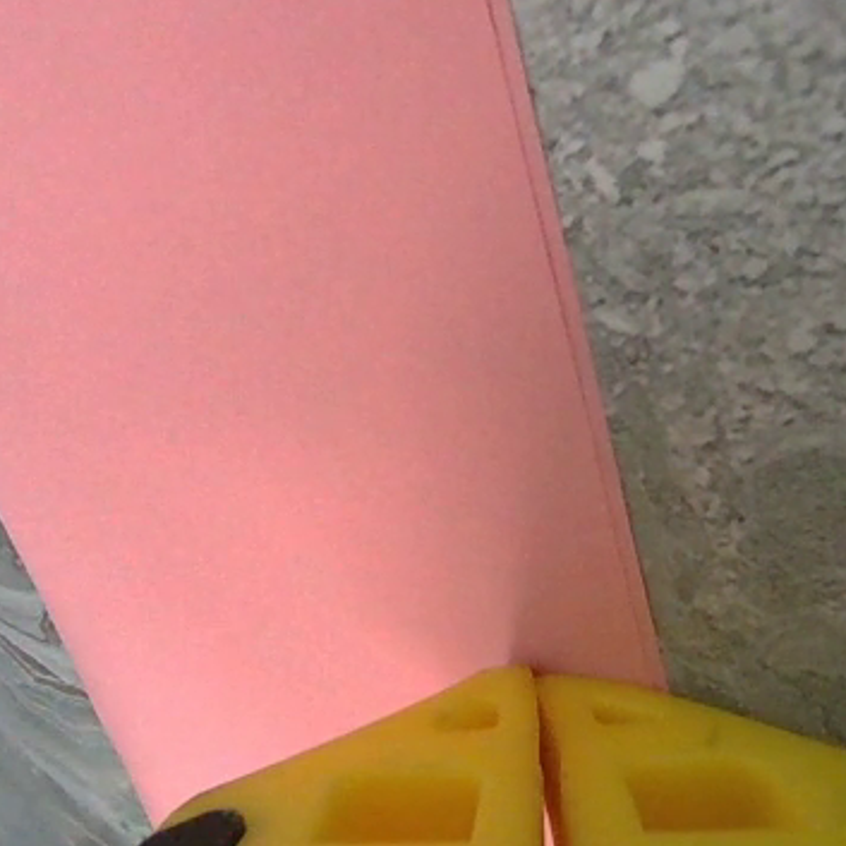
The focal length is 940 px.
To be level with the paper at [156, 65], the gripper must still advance 0.6 inches.
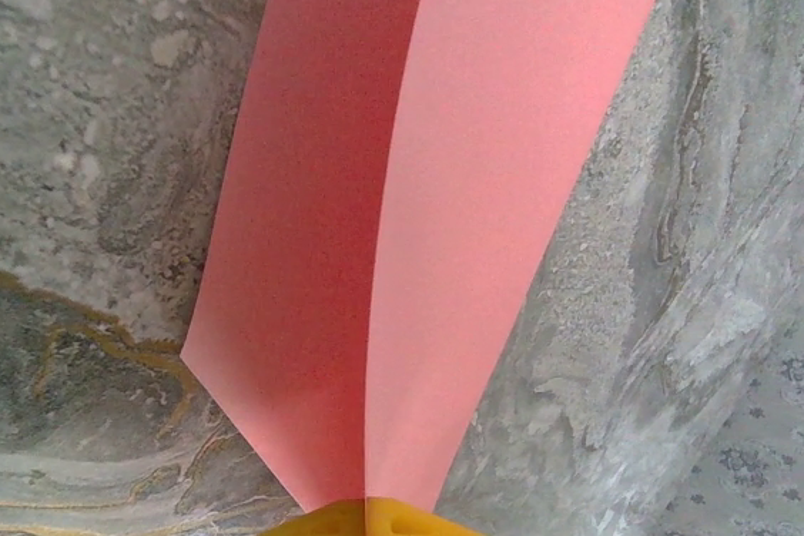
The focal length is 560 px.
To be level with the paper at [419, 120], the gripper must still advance 1.3 inches.
